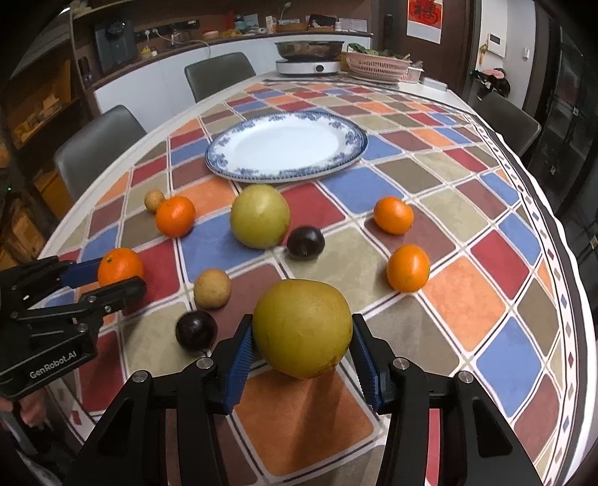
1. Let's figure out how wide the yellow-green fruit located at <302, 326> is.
Around 45 millimeters.
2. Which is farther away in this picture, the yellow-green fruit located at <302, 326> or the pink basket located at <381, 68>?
The pink basket.
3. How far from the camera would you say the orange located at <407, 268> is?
Around 140 millimeters.
